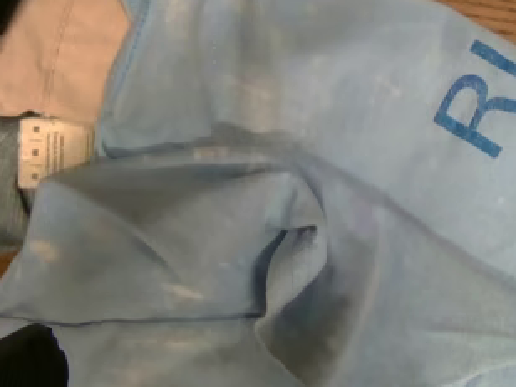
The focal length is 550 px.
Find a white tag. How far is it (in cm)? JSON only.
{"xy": [56, 139], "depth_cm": 19.7}
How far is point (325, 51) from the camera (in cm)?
21.8
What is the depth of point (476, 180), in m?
0.229
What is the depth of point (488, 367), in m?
0.217
